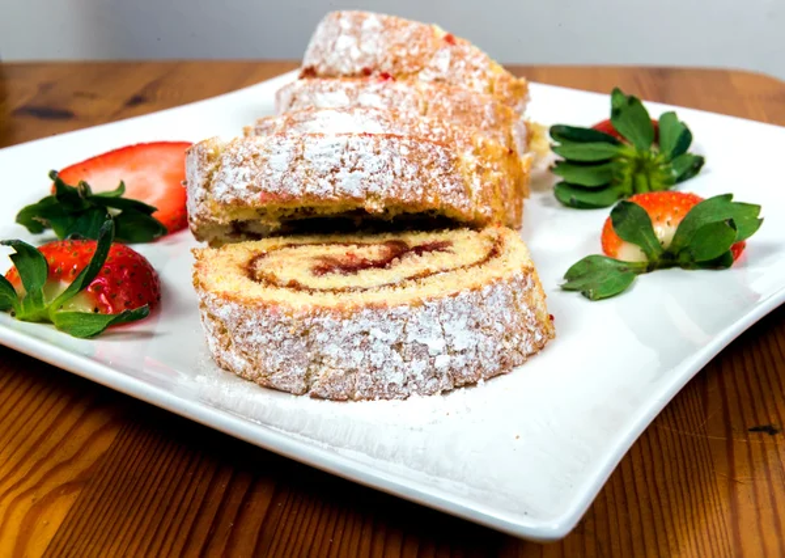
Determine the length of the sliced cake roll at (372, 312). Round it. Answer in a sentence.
The true length of the sliced cake roll at (372, 312), not its pixel size, is 0.08 m.
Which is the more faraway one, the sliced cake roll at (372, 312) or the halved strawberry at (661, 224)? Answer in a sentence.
Of the sliced cake roll at (372, 312) and the halved strawberry at (661, 224), the one farther from the camera is the halved strawberry.
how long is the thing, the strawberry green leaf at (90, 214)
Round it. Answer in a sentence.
From one end to the other, the strawberry green leaf at (90, 214) is roughly 0.04 m.
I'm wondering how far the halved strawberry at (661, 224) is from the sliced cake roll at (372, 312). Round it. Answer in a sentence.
The distance of the sliced cake roll at (372, 312) from the halved strawberry at (661, 224) is about 0.10 m.
